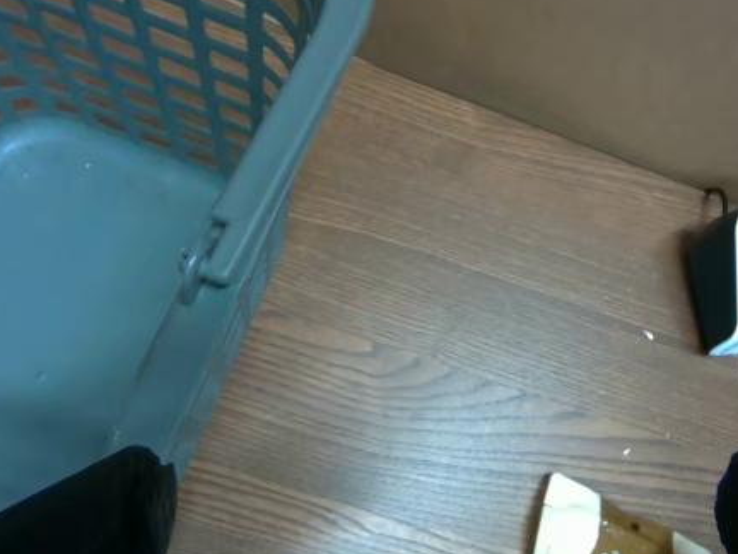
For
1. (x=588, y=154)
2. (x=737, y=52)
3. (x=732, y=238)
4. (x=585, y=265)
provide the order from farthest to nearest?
(x=588, y=154) > (x=585, y=265) > (x=732, y=238) > (x=737, y=52)

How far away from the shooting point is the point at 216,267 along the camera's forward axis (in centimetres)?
16.8

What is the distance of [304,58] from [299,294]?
10.92 inches

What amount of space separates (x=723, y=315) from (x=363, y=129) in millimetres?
359

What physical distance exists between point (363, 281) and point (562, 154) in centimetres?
23.8

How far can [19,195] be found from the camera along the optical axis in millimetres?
451

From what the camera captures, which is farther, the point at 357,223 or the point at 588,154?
the point at 588,154

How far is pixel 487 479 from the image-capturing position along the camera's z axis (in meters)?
0.427

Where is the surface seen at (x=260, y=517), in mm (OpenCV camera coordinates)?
(-77, 172, 406)

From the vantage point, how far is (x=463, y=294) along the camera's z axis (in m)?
0.473

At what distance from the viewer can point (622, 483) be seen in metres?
0.435

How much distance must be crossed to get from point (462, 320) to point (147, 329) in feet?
0.802

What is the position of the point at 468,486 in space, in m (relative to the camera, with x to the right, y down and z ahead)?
(0.078, 0.163, 0.424)

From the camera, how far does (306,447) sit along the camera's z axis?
1.390ft

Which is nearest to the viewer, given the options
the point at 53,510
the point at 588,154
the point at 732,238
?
the point at 53,510

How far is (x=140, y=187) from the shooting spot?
462mm

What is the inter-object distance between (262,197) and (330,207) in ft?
1.021

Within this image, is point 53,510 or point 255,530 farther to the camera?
point 255,530

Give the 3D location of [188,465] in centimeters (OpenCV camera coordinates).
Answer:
(-12.8, 13.6, 41.2)

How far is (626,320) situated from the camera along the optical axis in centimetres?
48.0

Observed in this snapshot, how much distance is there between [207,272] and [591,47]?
40.3cm

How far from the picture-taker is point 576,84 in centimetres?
48.3

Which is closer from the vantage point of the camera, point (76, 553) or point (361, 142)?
point (76, 553)
